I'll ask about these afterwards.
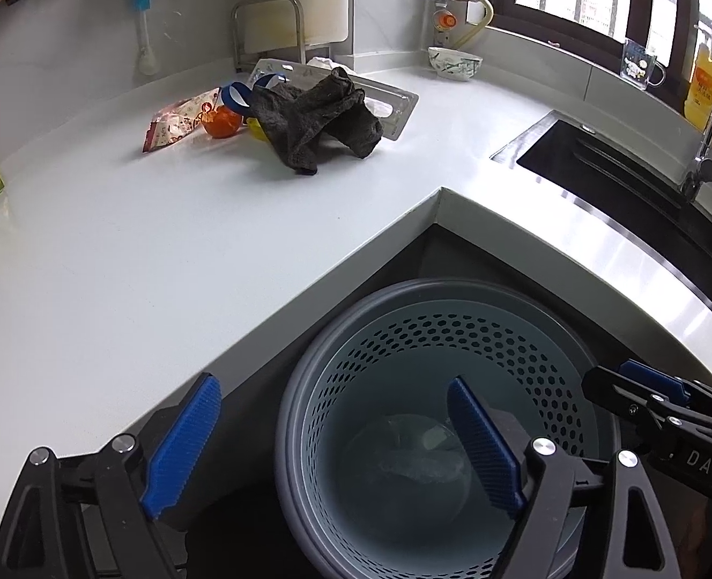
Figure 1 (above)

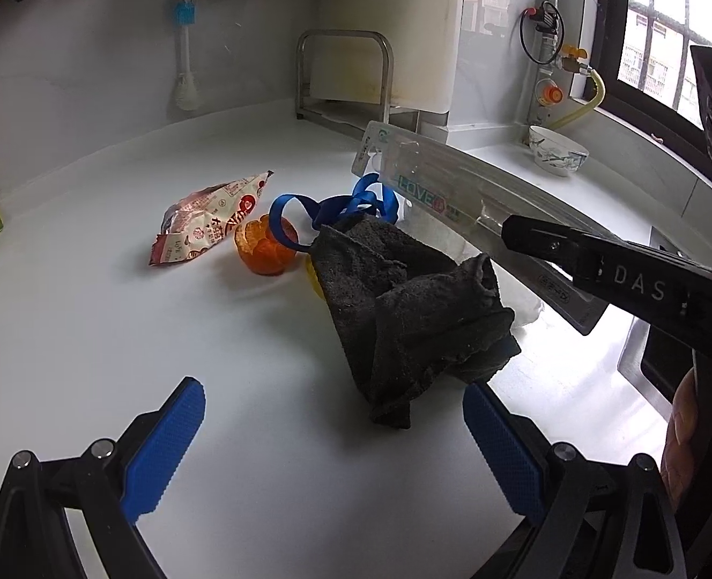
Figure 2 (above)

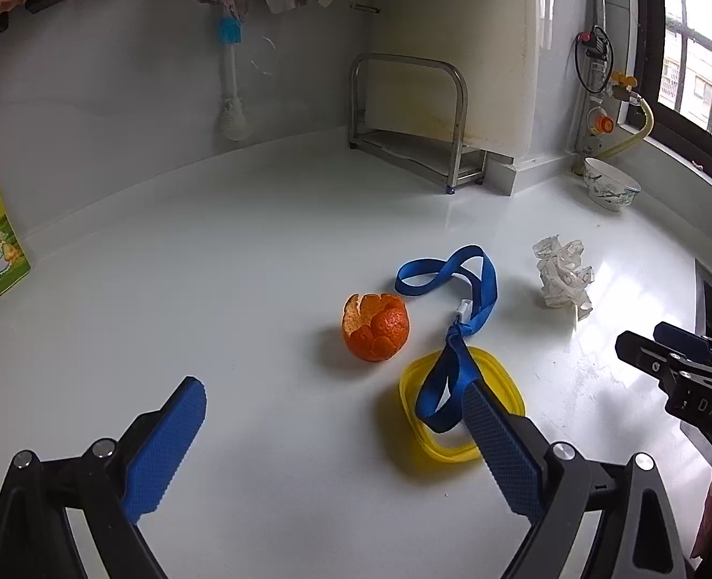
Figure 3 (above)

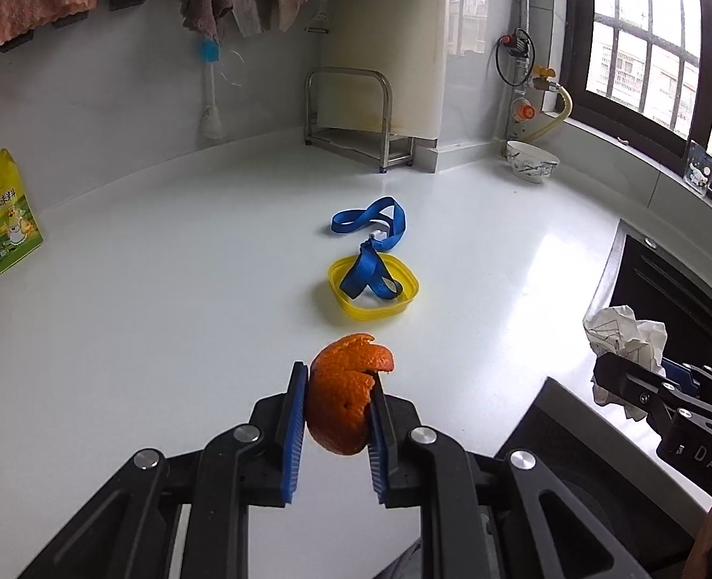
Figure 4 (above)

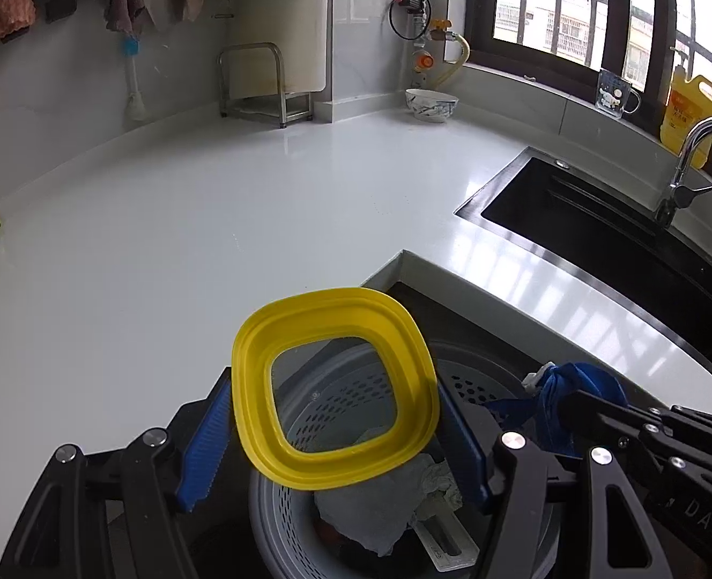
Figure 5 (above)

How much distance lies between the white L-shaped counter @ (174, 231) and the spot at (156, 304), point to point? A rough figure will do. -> about 106 mm
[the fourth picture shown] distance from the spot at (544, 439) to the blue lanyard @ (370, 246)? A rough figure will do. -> about 252 mm
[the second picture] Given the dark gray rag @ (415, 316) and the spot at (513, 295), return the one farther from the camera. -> the spot at (513, 295)
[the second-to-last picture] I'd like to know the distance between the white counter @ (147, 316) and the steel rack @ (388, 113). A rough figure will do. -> about 427 mm
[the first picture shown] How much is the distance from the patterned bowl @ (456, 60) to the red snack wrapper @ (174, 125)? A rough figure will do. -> about 528 mm
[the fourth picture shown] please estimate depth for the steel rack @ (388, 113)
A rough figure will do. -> about 450 mm
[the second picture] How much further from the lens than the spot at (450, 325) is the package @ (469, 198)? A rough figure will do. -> about 53 mm
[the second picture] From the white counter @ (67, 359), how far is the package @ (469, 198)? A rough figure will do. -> about 285 mm
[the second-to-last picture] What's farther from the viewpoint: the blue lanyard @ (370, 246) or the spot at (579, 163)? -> the spot at (579, 163)
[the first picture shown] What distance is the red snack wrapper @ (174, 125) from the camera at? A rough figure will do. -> about 299 mm
